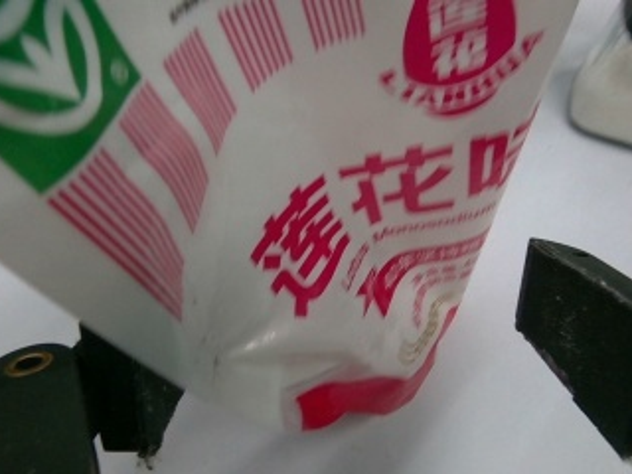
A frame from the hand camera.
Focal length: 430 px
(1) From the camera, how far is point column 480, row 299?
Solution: Approx. 8 inches
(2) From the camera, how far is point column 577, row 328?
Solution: Approx. 3 inches
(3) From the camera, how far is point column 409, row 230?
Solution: Approx. 5 inches
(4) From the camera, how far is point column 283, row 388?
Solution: Approx. 4 inches
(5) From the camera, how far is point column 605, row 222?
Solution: Approx. 10 inches
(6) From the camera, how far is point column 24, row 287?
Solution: Approx. 8 inches
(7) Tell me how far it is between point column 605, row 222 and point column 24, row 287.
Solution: Approx. 12 inches
